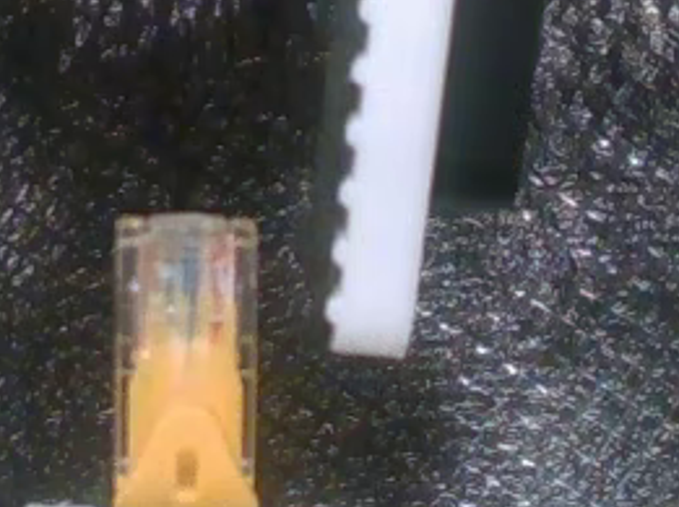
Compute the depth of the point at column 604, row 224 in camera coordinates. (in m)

0.423 meters

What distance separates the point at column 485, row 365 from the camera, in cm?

42.0 centimeters

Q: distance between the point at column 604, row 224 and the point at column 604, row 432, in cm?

5.4 centimeters

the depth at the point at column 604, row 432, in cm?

41.9 centimeters

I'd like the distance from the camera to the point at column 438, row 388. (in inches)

16.5 inches

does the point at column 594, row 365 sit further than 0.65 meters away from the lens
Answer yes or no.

no

